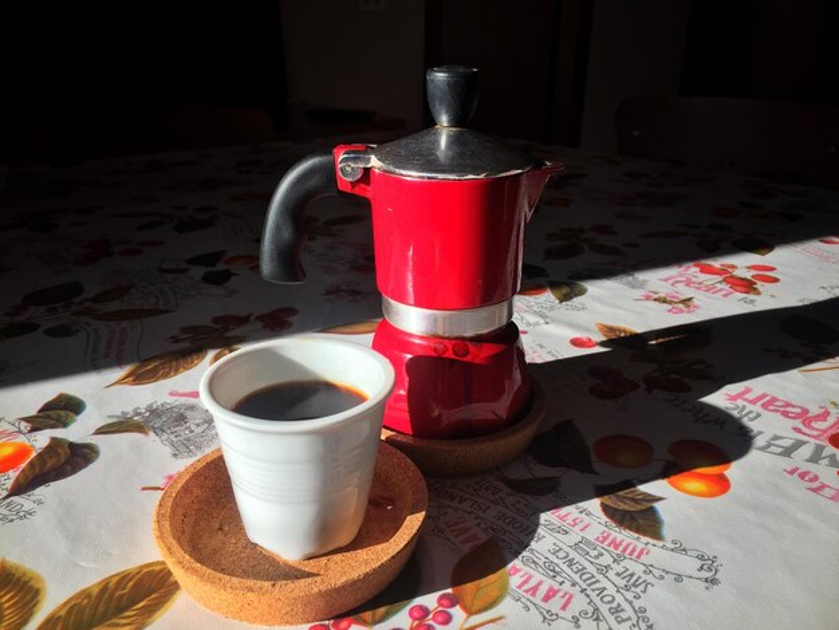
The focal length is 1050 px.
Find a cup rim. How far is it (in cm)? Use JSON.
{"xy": [298, 422], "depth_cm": 32.8}
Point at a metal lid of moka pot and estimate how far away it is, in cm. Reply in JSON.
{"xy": [442, 138], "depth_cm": 39.2}
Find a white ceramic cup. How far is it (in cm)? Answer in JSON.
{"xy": [299, 455], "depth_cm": 33.2}
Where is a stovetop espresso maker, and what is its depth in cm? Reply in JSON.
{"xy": [432, 259], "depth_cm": 40.0}
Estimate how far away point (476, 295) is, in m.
0.404
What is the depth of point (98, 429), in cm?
44.1
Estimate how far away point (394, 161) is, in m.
0.391
